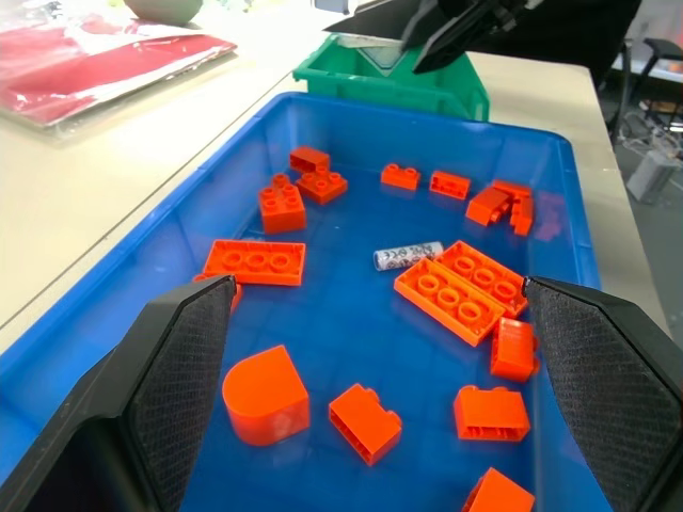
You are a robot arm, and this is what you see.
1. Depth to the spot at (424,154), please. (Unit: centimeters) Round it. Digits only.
33
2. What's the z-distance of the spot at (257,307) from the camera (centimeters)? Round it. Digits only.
24
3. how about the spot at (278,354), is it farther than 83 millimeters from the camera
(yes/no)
Yes.
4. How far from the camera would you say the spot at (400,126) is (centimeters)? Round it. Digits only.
33
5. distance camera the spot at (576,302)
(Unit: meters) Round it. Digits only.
0.08
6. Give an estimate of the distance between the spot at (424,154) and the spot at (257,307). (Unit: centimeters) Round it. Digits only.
18
